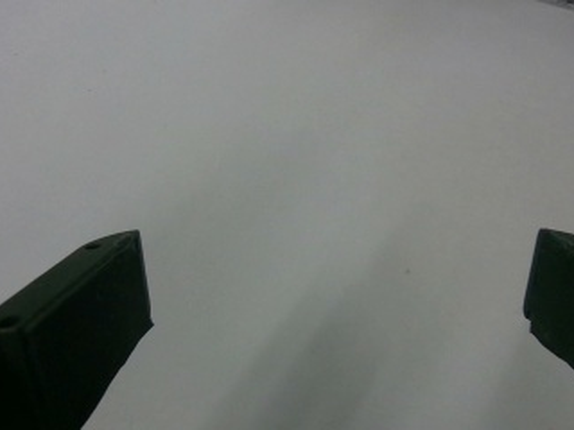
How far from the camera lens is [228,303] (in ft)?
0.52

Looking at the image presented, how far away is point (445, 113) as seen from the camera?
20.0cm

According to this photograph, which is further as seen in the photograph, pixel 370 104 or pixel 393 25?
pixel 393 25

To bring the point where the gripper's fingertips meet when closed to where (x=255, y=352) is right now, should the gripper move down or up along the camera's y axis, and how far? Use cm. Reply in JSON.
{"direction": "down", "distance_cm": 4.4}

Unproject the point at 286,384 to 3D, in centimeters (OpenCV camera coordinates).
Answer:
(0.0, 6.1, 14.0)

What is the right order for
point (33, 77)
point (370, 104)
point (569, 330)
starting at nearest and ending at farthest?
point (569, 330) < point (370, 104) < point (33, 77)

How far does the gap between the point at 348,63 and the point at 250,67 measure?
0.06m

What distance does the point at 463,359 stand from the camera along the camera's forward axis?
13.9cm

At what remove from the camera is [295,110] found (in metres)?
0.21

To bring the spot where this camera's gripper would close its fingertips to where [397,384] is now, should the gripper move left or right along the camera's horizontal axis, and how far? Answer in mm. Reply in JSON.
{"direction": "right", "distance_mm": 25}

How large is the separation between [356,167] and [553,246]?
11.4cm

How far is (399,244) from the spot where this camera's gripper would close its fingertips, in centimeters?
6.2

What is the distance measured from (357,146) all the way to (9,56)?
0.736 ft

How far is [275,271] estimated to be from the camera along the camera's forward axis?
163 mm

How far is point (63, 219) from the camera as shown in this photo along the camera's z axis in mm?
184

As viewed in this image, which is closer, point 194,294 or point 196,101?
point 194,294

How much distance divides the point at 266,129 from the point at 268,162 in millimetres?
21

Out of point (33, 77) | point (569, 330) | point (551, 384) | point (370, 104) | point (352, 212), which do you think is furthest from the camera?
point (33, 77)

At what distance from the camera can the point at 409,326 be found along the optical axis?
14.7 centimetres

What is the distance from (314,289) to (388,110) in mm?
107

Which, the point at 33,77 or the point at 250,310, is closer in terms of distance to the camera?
the point at 250,310

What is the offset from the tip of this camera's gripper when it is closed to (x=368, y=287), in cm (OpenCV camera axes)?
(1.8, 2.2, 4.3)

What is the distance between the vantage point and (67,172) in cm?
19.8

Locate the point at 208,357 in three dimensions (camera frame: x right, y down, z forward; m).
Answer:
(-0.029, 0.053, 0.147)

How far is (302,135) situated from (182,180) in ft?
0.21

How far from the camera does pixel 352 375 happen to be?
0.14 metres

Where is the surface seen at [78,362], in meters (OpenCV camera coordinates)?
(-0.035, 0.025, 0.067)
